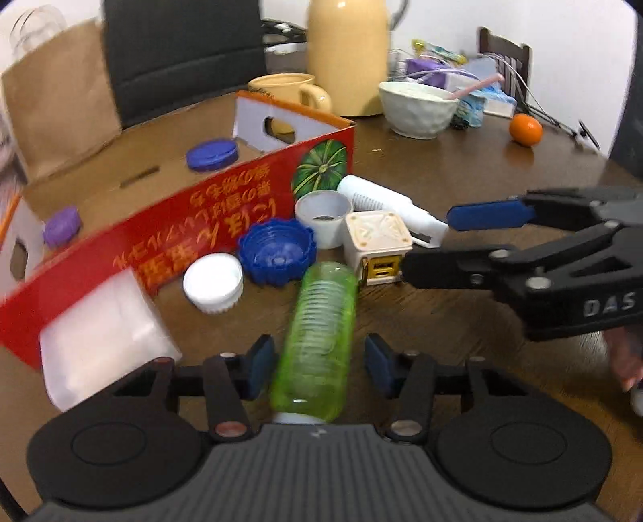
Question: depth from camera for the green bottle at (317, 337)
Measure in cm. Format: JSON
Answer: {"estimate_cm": 13.6}

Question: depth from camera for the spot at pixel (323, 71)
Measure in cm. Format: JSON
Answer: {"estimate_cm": 39.7}

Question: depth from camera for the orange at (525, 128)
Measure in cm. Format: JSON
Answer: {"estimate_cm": 38.3}

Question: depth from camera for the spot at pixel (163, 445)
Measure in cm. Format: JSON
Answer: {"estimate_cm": 4.8}

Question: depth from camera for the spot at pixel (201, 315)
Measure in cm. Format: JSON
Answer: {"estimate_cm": 18.4}

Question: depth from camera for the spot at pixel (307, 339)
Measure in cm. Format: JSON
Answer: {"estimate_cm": 13.6}

